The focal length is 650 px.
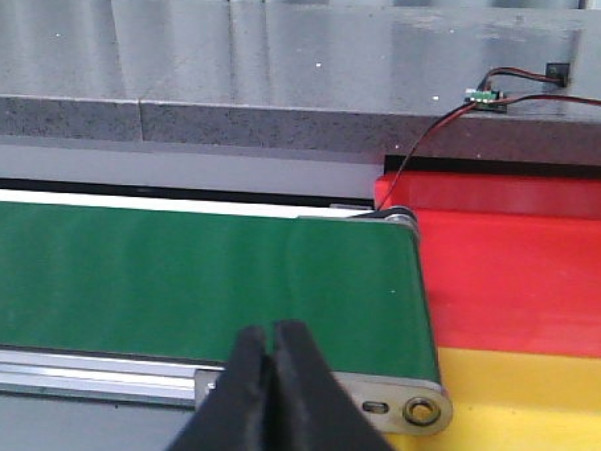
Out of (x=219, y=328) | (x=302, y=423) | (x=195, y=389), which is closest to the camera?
(x=302, y=423)

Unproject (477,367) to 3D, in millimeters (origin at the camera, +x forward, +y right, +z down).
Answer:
(377, 99, 79)

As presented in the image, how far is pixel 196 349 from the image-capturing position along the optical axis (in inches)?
12.11

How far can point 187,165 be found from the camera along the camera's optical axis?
0.609 m

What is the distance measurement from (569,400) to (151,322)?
0.233 m

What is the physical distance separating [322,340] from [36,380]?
0.448 ft

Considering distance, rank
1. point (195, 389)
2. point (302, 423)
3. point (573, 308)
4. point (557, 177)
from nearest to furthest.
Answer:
point (302, 423), point (195, 389), point (573, 308), point (557, 177)

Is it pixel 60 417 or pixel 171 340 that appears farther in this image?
pixel 60 417

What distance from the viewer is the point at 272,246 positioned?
0.396 m

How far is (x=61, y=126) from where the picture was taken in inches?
23.29

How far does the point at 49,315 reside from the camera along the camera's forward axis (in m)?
0.327

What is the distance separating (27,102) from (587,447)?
512mm

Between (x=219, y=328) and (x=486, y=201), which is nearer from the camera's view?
(x=219, y=328)

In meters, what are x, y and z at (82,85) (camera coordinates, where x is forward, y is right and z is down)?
(0.619, -0.211, -0.136)

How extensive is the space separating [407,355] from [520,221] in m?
0.312

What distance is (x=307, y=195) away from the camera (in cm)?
61.5

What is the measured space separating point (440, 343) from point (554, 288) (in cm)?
14.9

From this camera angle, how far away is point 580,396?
37.5cm

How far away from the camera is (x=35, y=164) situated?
62.7 cm

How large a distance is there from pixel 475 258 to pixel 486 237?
0.128ft

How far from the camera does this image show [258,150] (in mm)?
590

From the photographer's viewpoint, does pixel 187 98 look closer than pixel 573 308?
No

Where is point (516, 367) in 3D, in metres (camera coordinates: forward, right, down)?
(0.375, 0.120, 0.078)
